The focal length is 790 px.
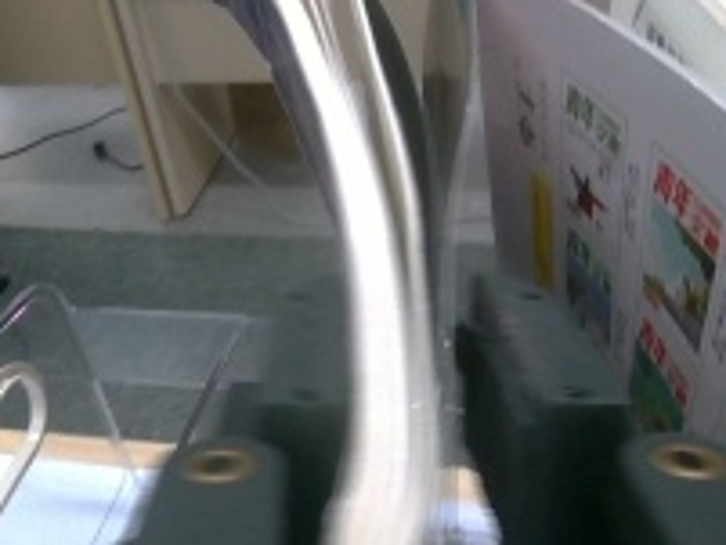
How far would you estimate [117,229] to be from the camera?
1784 millimetres

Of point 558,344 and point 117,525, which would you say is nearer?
point 558,344

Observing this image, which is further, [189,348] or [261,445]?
[189,348]

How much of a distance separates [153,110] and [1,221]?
20.41 inches

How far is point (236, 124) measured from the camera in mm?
2000

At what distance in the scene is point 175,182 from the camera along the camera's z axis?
177.2 cm

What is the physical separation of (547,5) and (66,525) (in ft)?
1.123

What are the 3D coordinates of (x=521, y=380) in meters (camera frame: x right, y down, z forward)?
(0.016, 0.011, 0.079)

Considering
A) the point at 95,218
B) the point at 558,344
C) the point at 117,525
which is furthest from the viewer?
the point at 95,218

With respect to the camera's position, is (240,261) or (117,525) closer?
(117,525)

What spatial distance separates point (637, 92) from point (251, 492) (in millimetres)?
89

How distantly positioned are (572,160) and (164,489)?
127 millimetres

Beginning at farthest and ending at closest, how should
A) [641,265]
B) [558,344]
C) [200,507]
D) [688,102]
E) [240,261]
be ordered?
1. [240,261]
2. [641,265]
3. [688,102]
4. [558,344]
5. [200,507]

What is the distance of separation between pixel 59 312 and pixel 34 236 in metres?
1.614

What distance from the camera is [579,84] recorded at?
0.151 meters

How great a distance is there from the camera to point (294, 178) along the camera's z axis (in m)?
1.907

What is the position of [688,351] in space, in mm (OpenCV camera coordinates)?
(57, 14, 140)

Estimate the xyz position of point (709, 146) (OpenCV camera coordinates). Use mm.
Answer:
(52, -19, 120)

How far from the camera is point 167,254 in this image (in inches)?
66.75

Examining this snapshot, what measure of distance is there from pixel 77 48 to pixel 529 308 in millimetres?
1667

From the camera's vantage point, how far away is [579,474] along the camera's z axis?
75 millimetres

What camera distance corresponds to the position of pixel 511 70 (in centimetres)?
18.0

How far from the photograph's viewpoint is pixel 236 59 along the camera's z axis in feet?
5.108
